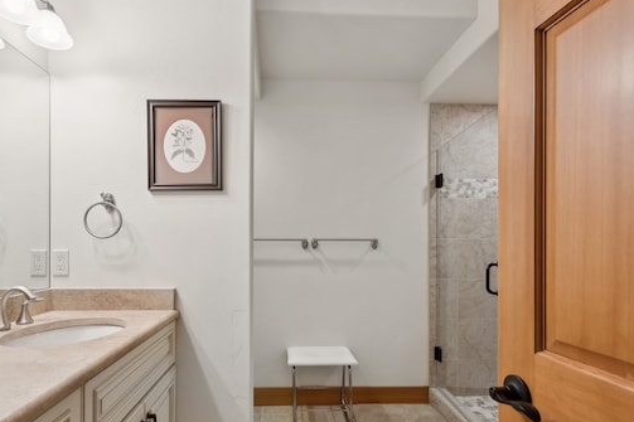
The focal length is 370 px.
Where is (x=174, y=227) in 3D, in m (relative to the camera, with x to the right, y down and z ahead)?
(-0.67, 0.08, 1.67)

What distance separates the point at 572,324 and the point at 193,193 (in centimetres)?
146

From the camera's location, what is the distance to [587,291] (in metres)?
0.68

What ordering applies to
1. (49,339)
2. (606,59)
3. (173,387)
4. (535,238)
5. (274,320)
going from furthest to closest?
(274,320), (173,387), (49,339), (535,238), (606,59)

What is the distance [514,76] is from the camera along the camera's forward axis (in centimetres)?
87

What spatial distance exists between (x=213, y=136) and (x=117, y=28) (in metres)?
0.68

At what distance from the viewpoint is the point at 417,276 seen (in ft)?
9.30

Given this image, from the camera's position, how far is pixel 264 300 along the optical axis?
2.69 m

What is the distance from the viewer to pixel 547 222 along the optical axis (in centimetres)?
77

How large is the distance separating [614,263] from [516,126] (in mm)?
354

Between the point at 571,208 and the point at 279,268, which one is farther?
the point at 279,268

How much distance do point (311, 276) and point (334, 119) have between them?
120 cm

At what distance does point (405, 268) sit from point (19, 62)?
8.42 feet

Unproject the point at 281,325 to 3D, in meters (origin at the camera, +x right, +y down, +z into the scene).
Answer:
(-0.27, 0.86, 2.69)

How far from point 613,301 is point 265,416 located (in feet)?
7.84

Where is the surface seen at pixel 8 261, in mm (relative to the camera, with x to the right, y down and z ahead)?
(-1263, 206, 1400)

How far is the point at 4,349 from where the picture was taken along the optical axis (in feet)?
3.23

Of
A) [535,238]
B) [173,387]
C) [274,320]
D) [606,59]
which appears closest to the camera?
[606,59]

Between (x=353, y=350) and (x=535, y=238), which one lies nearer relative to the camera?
(x=535, y=238)

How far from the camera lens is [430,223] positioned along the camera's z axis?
9.40 ft

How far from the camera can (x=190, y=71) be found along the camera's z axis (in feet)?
5.62

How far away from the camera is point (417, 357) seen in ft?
9.15

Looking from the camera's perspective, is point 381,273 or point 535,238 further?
point 381,273
